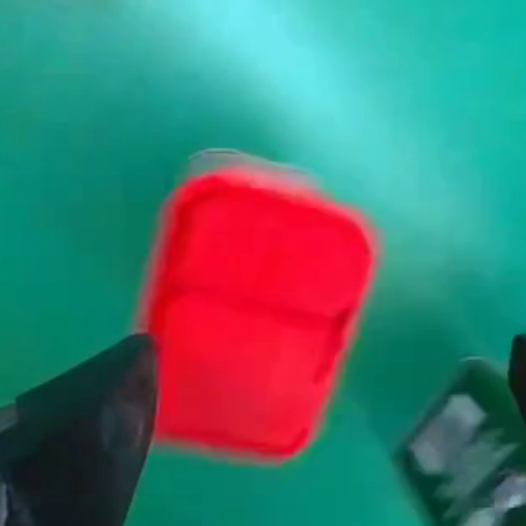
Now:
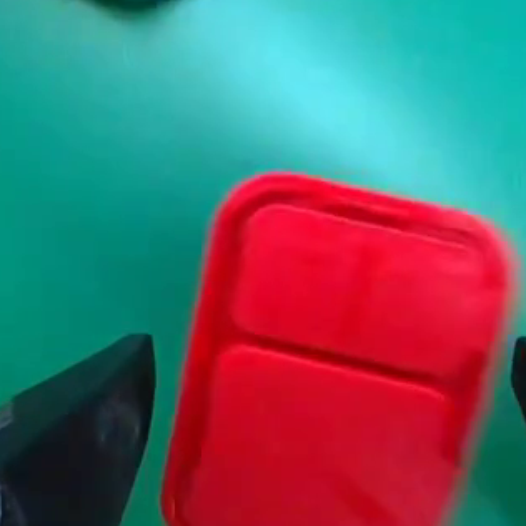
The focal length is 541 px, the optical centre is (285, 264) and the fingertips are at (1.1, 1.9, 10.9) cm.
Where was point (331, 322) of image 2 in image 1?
[251, 280]
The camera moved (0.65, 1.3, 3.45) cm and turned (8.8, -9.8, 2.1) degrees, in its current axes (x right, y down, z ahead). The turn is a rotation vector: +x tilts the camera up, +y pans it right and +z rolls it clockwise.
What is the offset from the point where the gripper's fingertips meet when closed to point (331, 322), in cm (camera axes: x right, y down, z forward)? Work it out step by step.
Same point in image 1: (251, 280)
Lens distortion: small
Corrected for the turn = (251, 280) rotated by (-8.8, 9.8, -2.1) degrees = (346, 364)
Disparity in y = 364 − 322 = 42 px
Pixels from centre = 364 − 264 = 100 px
Depth = (focal length × move down − pixels from centre × move ahead) / disparity = (541 × 1.3 − 100 × 3.45) / 42 = (703.3 − 345) / 42 = 358.3 / 42 = 8.5 cm
Right of the camera = (x − centre x) × depth / focal length = (331 − 285) × 8.5 / 541 = 0.7 cm
Down from the camera = (y − centre y) × depth / focal length = (322 − 264) × 8.5 / 541 = 0.9 cm
Offset = (right, down, depth) − fingertips = (0.7, 0.9, 8.5) − (1.1, 1.9, 10.9) = (-0.4, -1.0, -2.4) cm
Would the fingertips close on that exact spot? maybe
